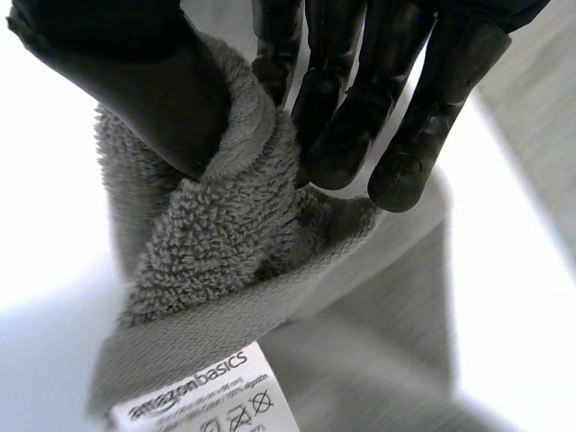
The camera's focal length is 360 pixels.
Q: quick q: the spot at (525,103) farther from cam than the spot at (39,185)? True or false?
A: true
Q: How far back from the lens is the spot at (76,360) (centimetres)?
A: 27.5
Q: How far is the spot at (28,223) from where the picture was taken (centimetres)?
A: 28.7
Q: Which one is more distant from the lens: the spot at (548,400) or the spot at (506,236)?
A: spot at (506,236)
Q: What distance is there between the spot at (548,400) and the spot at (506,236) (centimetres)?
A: 19.0
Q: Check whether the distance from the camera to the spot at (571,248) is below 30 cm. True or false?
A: false
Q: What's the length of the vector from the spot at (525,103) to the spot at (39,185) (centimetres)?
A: 63.6
